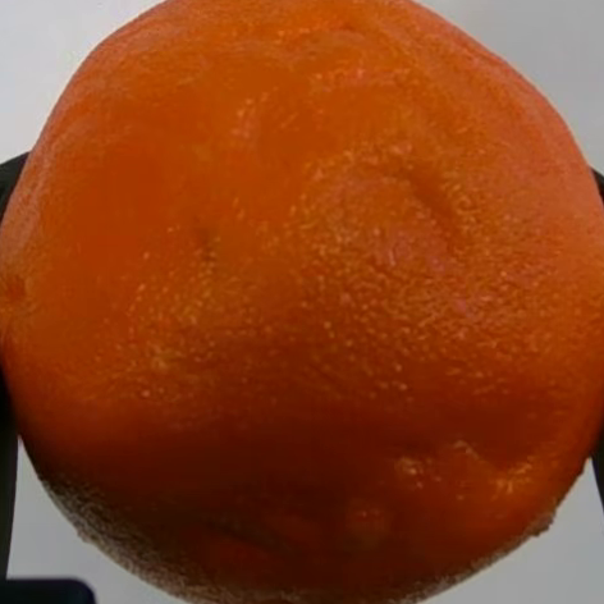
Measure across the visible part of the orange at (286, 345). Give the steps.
Real size ≈ 6.5 cm
Edges: (156, 585), (459, 30)
Size in the image = √((459 − 156)² + (585 − 30)²) = 632 px
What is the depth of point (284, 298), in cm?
6.8
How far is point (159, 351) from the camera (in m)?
0.070
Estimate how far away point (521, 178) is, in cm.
7.7
